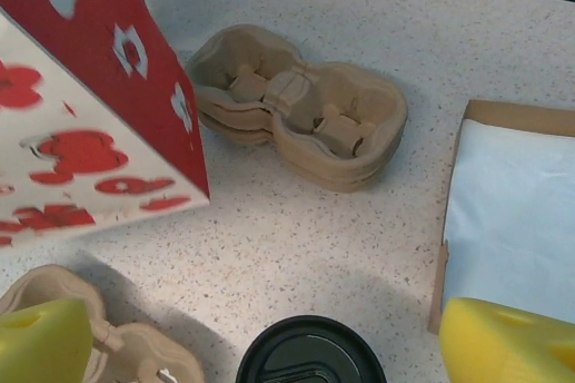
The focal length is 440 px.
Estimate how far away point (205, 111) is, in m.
0.432
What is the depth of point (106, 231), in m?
0.460
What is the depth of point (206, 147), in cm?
49.8
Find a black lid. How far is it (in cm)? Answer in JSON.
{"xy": [308, 370], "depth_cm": 24.9}
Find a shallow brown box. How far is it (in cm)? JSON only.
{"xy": [534, 119], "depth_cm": 39.9}
